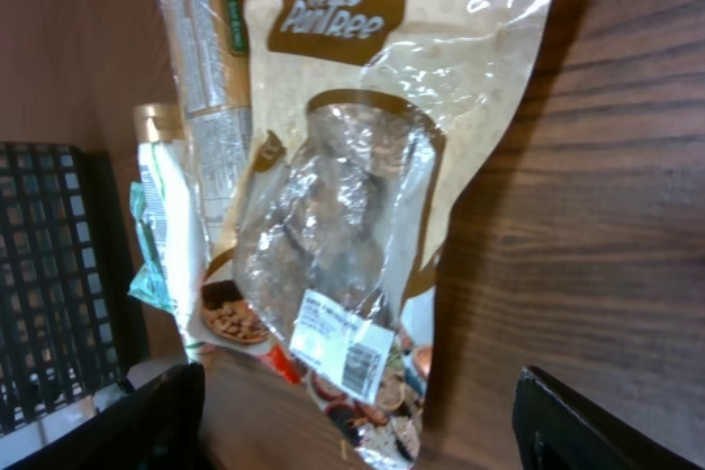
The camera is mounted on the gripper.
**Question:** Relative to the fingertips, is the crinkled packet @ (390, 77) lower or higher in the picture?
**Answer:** Higher.

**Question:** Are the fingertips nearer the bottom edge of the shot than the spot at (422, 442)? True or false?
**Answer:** False.

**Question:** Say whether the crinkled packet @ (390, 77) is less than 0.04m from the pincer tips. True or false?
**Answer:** False.

